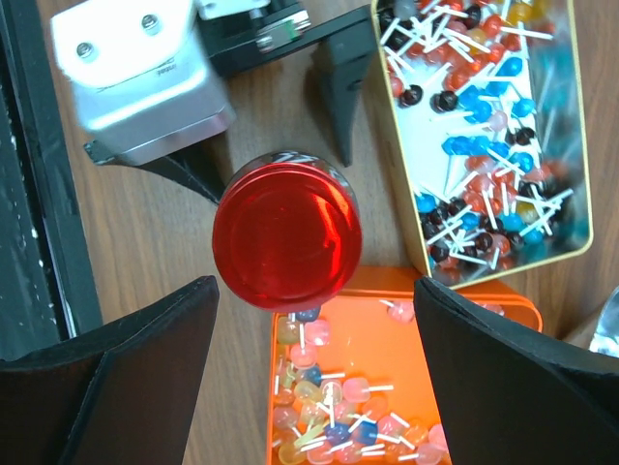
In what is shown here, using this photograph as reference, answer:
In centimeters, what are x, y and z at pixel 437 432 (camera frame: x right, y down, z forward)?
(10.7, 17.2, 33.5)

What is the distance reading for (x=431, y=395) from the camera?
329mm

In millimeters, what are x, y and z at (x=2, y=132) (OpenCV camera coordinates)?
(-219, -74, 262)

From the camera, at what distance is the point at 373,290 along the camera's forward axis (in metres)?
0.254

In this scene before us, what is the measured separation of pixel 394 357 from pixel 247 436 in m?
0.148

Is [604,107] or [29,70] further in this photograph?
[604,107]

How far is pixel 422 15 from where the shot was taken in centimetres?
24.5

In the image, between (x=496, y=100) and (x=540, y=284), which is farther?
(x=540, y=284)

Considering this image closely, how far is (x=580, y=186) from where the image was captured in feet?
0.823

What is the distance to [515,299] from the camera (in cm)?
25.5

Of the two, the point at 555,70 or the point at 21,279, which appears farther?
the point at 21,279

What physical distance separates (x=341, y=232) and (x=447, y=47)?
180 millimetres

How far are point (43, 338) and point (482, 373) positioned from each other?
1.105 feet

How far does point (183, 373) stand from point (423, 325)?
3.22 inches

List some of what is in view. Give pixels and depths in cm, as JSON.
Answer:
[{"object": "red lid", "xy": [286, 237], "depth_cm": 15.1}, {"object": "orange tray", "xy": [387, 347], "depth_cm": 31.6}, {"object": "gold tin", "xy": [571, 145], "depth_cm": 25.9}]

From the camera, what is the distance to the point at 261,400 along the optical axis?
0.327 metres

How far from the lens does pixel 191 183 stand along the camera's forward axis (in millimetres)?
234

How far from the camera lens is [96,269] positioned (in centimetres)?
29.2
